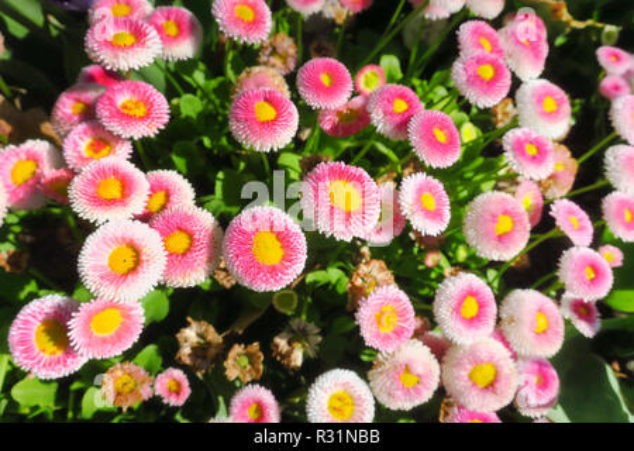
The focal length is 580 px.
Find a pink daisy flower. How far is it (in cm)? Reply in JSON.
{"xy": [121, 261], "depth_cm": 25.0}
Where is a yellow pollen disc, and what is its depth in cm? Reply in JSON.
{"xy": [51, 337], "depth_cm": 26.2}
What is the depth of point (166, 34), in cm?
31.1
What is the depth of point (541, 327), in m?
0.312
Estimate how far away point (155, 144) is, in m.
0.358
